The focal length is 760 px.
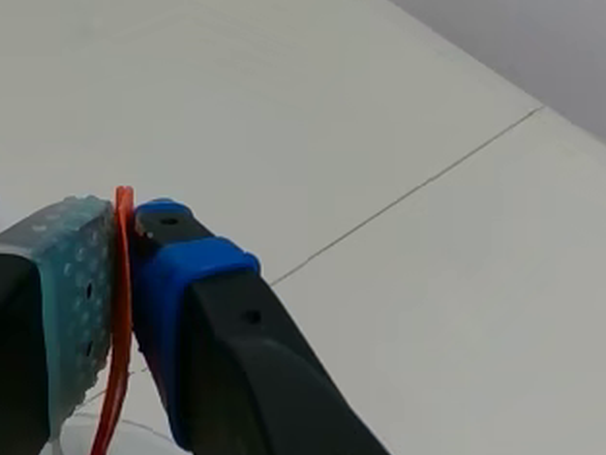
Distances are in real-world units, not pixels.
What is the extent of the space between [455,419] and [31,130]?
247 millimetres

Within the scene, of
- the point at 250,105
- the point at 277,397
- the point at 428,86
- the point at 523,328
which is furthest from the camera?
the point at 428,86

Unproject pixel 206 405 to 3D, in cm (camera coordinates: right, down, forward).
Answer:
(-1.2, 2.2, 9.4)

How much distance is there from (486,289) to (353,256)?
6.7 cm

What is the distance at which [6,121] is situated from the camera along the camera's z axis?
37.9 cm

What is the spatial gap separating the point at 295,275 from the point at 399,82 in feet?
0.570

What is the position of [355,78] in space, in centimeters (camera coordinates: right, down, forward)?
(3.1, -9.1, 47.2)

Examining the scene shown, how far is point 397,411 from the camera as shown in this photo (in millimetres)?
328

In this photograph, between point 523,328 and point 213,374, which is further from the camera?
point 523,328

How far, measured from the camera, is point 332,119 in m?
0.441

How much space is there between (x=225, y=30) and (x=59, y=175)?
0.534 feet

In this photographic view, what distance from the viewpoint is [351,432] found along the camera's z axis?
0.072 metres

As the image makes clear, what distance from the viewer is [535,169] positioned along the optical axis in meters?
0.451

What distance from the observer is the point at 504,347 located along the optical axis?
36.3 cm

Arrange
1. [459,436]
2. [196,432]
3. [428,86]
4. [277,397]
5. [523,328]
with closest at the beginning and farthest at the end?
[277,397]
[196,432]
[459,436]
[523,328]
[428,86]

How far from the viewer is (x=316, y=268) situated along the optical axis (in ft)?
1.204

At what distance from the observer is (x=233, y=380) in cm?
8.2

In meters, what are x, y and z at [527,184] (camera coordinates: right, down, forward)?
(0.123, -0.024, 0.441)

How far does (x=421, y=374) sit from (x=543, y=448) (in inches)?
2.23

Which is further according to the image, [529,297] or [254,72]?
[254,72]

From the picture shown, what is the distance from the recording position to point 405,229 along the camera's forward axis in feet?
1.305

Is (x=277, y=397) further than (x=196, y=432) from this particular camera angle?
No

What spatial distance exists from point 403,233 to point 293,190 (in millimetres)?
60
